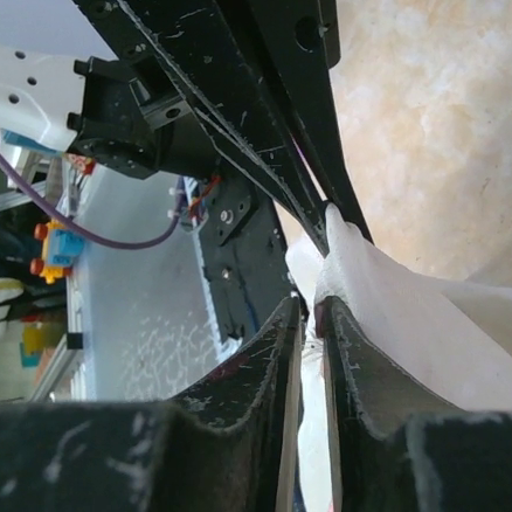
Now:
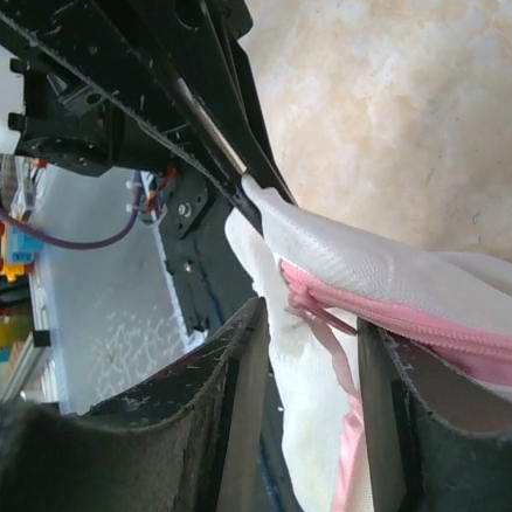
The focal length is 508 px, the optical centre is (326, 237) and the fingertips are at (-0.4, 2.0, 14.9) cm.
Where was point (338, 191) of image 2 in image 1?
[386, 200]
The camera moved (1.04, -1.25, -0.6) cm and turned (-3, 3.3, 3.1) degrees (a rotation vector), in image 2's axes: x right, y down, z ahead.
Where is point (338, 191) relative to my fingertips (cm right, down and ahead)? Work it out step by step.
In image 1: (386, 200)
Lens distortion: small
Corrected for the turn = (386, 200) rotated by (3, -3.3, -3.1) degrees = (354, 171)
Parallax in y = 171 - 191 = -20 px
Pixels from centre = 171 - 237 = -66 px
Depth = (focal length * move down - pixels from centre * move ahead) / parallax = (508 * (-1.25) - (-66) * (-0.6)) / (-20) = (-635 - 39.6) / (-20) = -674.6 / (-20) = 33.7 cm
Right of the camera = (x - centre x) * depth / focal length = (338 - 326) * 33.7 / 508 = 0.8 cm
Down from the camera = (y - centre y) * depth / focal length = (191 - 237) * 33.7 / 508 = -3.1 cm
Offset = (right, down, depth) - fingertips = (0.8, -3.1, 33.7) - (-0.4, 2.0, 14.9) = (1.2, -5.1, 18.8) cm
Between the fingers? no
